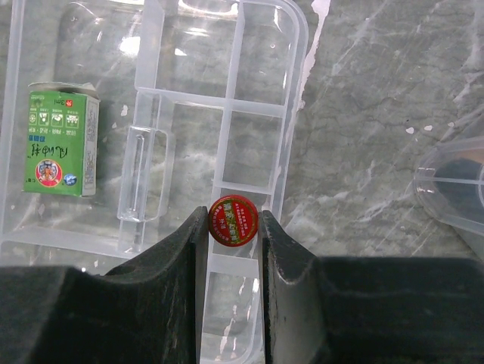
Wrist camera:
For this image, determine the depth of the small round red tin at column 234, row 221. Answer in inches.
5.7in

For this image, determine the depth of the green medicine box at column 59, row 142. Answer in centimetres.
16.2cm

